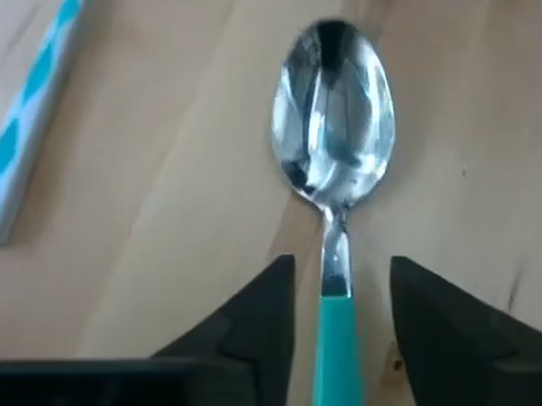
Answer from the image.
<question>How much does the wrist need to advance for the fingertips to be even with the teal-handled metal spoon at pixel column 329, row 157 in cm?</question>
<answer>About 2.4 cm.</answer>
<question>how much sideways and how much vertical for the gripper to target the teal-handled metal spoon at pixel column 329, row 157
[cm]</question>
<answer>0.3 cm to the left, then 2.5 cm up.</answer>
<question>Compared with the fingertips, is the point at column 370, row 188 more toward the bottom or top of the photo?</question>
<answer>Top.</answer>
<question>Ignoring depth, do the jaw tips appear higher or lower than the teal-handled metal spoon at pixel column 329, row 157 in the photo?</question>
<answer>Lower.</answer>
